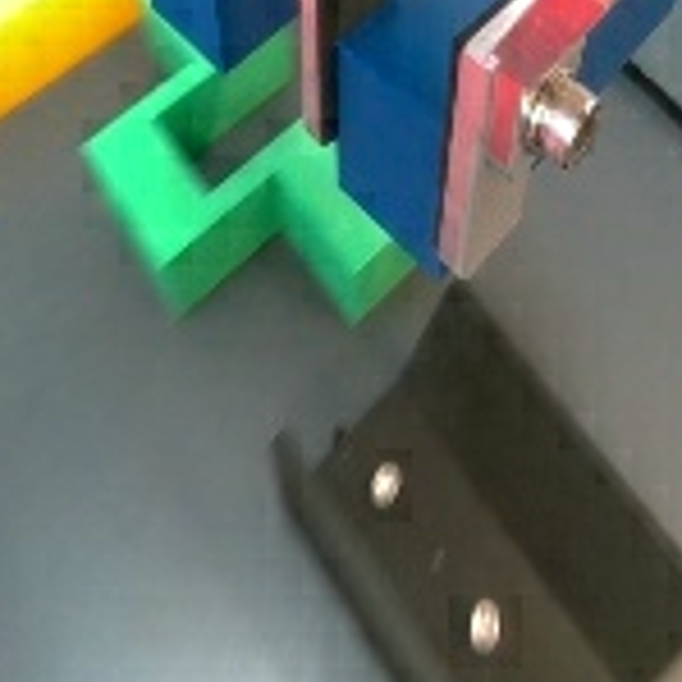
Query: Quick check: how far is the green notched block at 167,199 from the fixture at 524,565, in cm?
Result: 17.2
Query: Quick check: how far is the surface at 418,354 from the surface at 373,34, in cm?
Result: 13.9
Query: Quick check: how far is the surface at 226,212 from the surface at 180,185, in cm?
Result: 2.2
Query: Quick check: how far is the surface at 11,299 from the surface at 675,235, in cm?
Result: 29.0
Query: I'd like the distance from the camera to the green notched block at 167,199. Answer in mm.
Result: 288
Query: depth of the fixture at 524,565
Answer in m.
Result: 0.256
